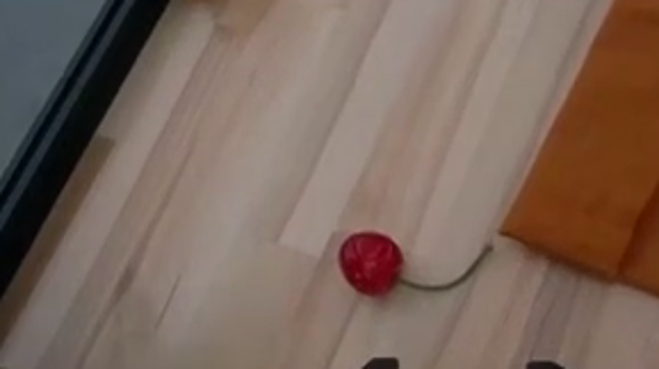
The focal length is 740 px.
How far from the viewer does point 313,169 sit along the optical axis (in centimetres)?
34.2

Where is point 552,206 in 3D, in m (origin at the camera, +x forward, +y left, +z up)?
(0.278, -0.086, -0.008)

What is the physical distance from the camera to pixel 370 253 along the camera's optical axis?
11.36 inches

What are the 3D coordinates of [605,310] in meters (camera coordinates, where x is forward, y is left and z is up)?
(0.259, -0.101, -0.046)

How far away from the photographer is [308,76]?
0.369m

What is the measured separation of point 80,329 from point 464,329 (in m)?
0.186

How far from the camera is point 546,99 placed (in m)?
0.310

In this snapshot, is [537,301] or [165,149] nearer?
[537,301]

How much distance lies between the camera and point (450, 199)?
1.007ft

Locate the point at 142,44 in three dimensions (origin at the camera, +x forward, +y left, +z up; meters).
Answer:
(0.428, 0.101, 0.076)

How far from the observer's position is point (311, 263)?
320 mm

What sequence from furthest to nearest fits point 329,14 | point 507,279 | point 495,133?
1. point 329,14
2. point 495,133
3. point 507,279

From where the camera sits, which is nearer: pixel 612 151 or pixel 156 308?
pixel 612 151

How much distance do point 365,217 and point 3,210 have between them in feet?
0.634

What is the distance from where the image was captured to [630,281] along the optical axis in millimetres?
256

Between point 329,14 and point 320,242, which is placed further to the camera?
point 329,14

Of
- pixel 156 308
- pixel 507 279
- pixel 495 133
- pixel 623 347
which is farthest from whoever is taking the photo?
pixel 156 308

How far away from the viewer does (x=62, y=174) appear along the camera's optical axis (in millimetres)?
403

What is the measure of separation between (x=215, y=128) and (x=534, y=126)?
6.24 inches

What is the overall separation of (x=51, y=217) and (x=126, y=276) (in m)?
0.066

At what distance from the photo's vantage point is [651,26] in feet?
0.978

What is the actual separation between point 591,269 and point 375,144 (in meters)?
0.115

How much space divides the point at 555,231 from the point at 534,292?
2.5 centimetres
